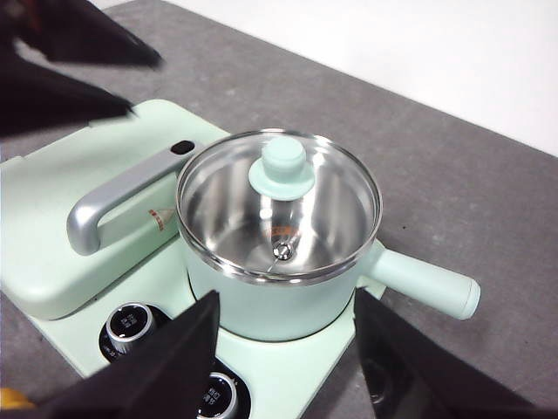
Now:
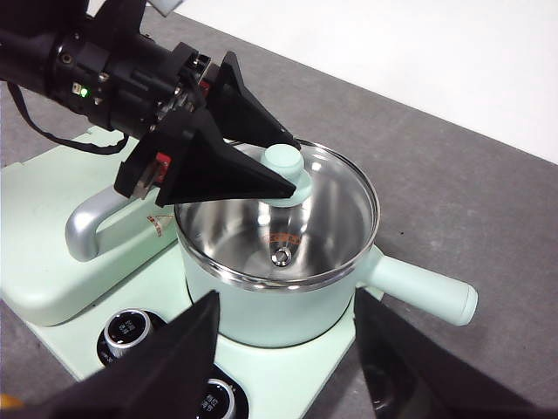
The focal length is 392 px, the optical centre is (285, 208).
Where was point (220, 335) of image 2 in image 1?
[221, 329]
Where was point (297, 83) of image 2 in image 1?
[299, 76]
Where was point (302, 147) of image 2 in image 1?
[304, 140]
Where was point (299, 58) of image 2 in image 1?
[300, 50]
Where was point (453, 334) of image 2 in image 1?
[455, 329]
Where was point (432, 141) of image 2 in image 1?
[435, 135]
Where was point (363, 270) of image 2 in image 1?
[365, 263]
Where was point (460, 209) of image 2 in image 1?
[462, 202]
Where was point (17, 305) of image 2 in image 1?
[19, 298]
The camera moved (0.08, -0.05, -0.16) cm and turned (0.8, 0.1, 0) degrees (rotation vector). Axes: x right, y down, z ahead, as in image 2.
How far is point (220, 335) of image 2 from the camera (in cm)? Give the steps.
In image 1: (221, 329)
Lens distortion: small
Corrected for the turn = (221, 329) rotated by (-0.8, -0.1, 0) degrees = (220, 335)
Shift in x = 220 − 220 = 0 px, too small to triangulate
Depth ≈ 32.0 cm
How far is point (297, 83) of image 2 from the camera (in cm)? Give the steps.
In image 1: (299, 76)
Lens distortion: small
Corrected for the turn = (299, 76) rotated by (-0.8, -0.1, 0) degrees = (298, 82)
Shift in x = 298 − 297 = 1 px, too small to triangulate
Depth ≈ 75.0 cm
